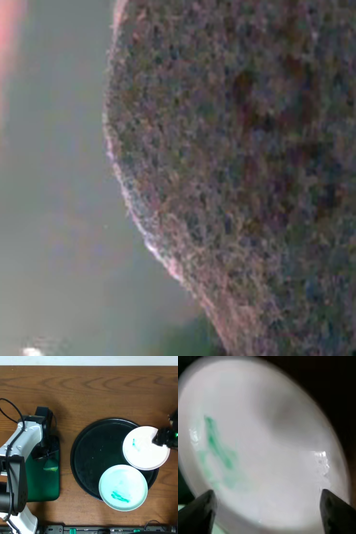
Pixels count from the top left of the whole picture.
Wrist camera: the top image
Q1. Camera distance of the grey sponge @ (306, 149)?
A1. 7.4 centimetres

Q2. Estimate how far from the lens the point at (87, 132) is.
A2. 10.4 centimetres

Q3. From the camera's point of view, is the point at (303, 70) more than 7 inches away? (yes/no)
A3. no

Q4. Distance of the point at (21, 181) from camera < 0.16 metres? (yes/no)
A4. yes

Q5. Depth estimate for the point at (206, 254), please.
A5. 8.2 centimetres

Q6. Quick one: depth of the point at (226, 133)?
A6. 7.8 centimetres

